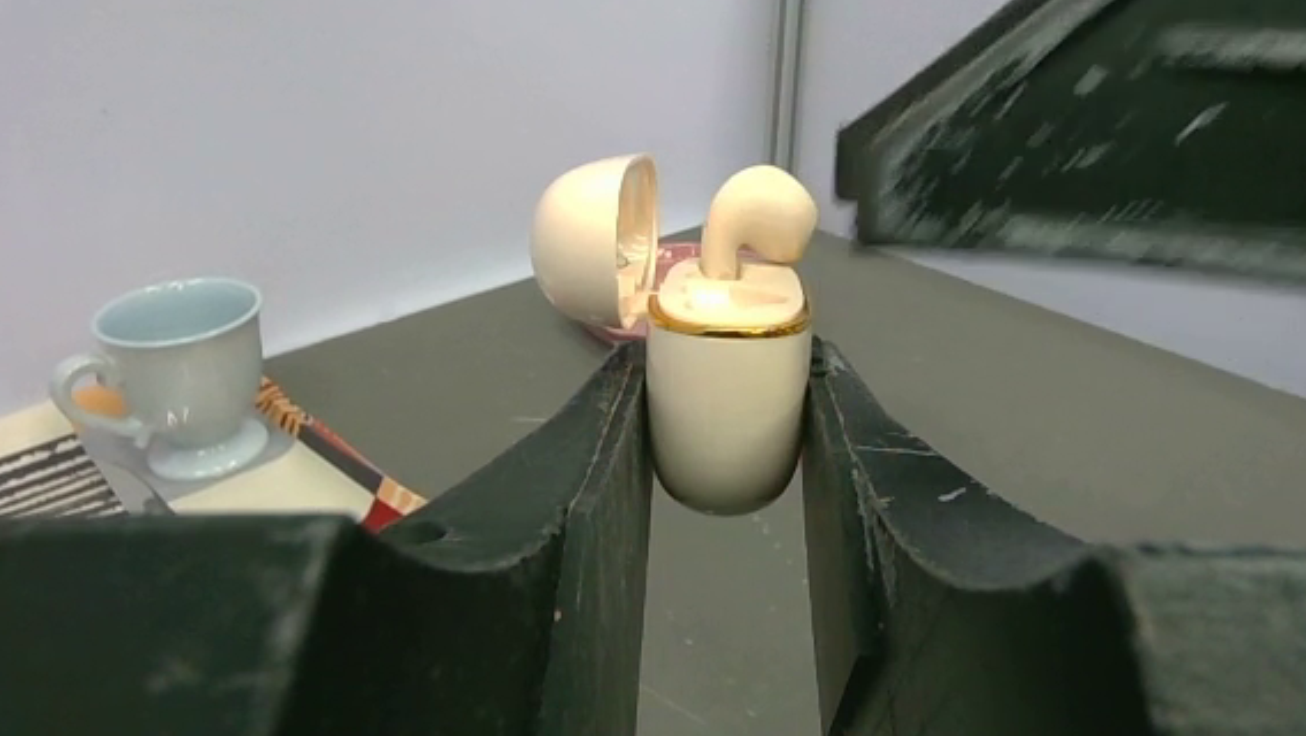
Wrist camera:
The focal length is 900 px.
Prompt: Width across the light blue cup, please.
A. 11.3 centimeters
B. 5.6 centimeters
Response: A.

Prompt: Of the two, the cream charging case and the light blue cup, which one is farther back?
A. the light blue cup
B. the cream charging case
Response: A.

Prompt: Kindly provide the distance between the light blue cup seen at (x=208, y=399) and the cream charging case seen at (x=727, y=362).
A. 98.2 centimeters
B. 49.1 centimeters
Response: B.

